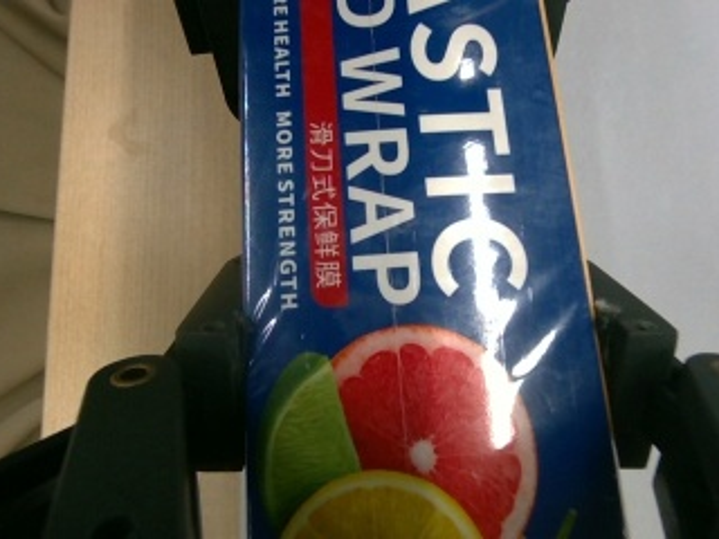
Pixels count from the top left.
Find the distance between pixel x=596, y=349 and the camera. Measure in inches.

2.5 in

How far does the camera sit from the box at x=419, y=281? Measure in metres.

0.063 m

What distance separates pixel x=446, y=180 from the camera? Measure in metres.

0.064 m

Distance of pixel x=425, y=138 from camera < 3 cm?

no

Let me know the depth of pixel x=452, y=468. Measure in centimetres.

6.0 cm

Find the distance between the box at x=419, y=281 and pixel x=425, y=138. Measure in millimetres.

20 mm

